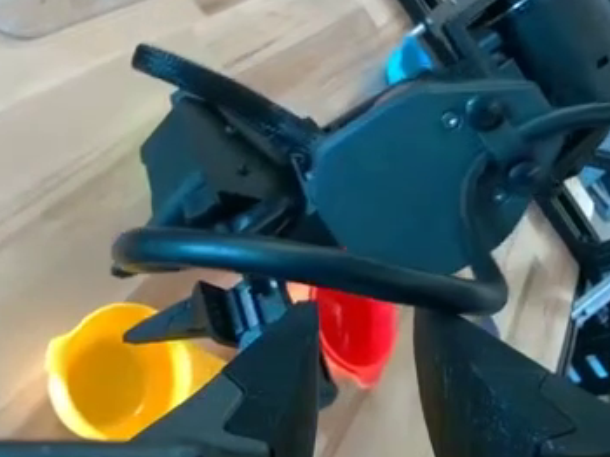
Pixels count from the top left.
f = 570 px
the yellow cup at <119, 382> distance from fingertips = 25 centimetres
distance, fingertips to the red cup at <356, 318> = 31 centimetres
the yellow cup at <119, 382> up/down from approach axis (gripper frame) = down by 14 centimetres
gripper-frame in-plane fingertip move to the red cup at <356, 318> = right by 1 centimetre, down by 15 centimetres
